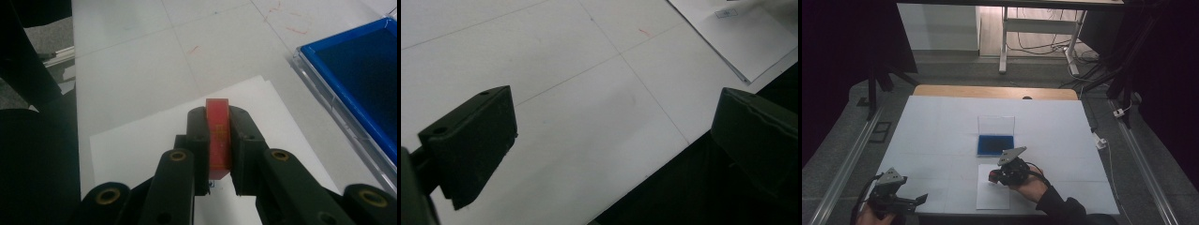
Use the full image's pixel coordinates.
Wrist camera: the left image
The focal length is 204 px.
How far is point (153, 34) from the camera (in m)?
0.21
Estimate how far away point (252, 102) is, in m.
0.16
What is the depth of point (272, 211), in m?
0.06
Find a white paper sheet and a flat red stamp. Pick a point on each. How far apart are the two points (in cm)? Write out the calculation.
White paper sheet: pixel (140, 150), depth ≈ 15.5 cm
Flat red stamp: pixel (217, 136), depth ≈ 9.3 cm
Offset across the image ≈ 5.6 cm
Depth offset = 15.5 - 9.3 = 6.2 cm
Total distance = sqrt(offset across the image^2 + depth offset^2) = sqrt(5.6^2 + 6.2^2) = 8.4 cm
